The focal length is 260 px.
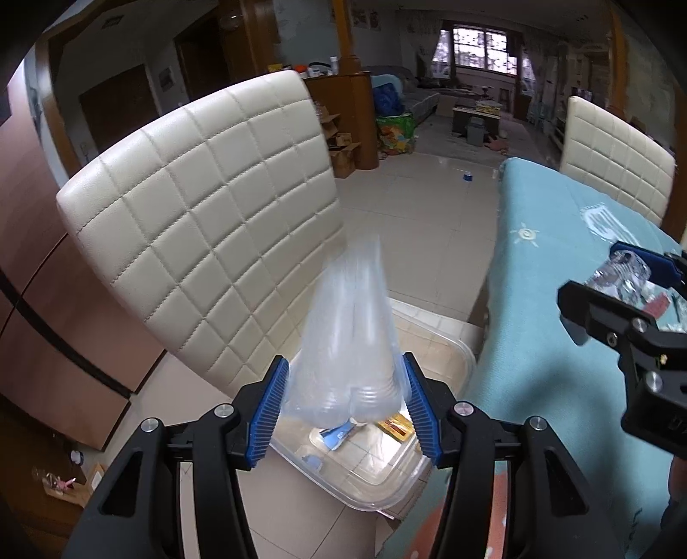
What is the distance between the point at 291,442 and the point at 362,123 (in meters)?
2.134

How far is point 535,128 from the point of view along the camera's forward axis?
3.239m

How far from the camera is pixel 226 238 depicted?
0.317m

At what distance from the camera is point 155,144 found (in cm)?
20.3

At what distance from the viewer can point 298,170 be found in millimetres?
373

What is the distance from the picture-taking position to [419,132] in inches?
107.64

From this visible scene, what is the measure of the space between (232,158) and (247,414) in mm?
320

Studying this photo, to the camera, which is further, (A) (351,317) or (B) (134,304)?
(B) (134,304)

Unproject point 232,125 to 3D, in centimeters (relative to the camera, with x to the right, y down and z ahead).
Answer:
(-14.3, -21.5, 26.9)

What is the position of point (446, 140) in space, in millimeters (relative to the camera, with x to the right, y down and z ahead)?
(1180, -1746, 2511)

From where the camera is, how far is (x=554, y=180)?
36.5 centimetres

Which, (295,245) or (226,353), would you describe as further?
(295,245)

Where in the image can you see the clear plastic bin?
(434, 344)

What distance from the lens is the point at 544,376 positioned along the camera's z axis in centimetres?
16.3

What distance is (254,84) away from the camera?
0.270 meters

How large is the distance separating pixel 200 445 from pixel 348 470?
0.421 m

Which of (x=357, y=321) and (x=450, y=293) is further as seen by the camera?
(x=450, y=293)

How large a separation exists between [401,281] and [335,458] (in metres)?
0.959
